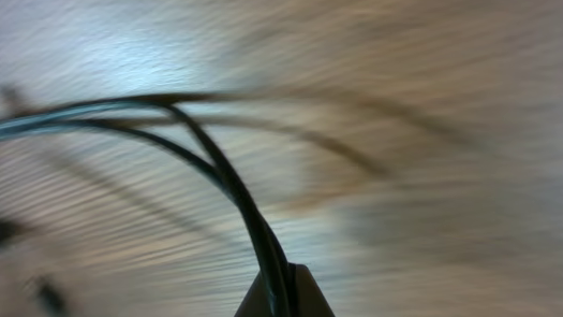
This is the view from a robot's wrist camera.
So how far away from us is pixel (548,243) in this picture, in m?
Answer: 0.097 m.
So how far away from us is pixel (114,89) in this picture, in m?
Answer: 0.114 m.
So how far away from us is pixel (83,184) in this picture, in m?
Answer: 0.138 m.
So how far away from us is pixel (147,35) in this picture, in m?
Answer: 0.103 m.
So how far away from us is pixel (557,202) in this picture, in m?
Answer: 0.092 m.
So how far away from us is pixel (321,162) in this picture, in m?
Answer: 0.106 m.
